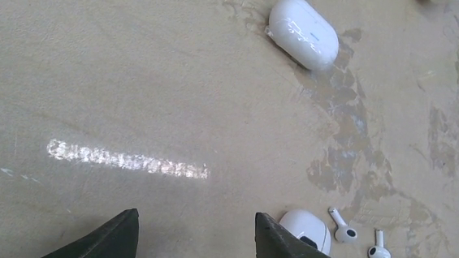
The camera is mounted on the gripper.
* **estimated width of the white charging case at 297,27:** 3.8 cm
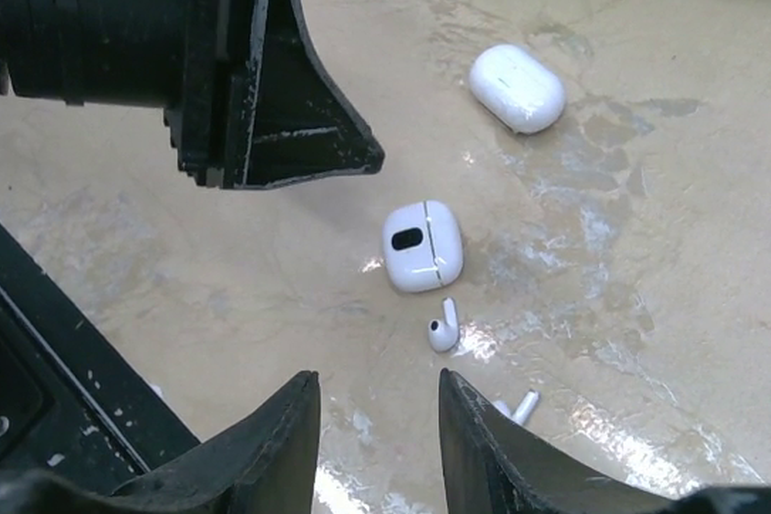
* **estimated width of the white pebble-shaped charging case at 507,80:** 3.9 cm
